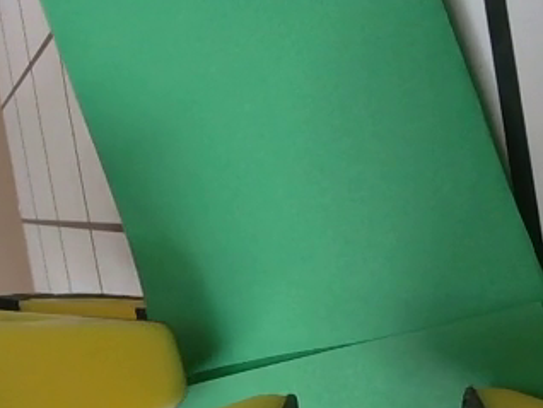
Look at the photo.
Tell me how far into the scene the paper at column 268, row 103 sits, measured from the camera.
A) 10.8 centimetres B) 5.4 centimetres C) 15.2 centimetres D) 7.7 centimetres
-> A
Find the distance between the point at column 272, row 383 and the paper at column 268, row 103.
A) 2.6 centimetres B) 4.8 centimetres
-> B
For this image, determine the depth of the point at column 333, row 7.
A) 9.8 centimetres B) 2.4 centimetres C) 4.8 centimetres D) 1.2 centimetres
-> A
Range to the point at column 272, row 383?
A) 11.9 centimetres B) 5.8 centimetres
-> A
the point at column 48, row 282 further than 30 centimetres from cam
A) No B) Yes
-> B
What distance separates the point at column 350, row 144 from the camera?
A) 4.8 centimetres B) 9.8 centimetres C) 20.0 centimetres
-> B
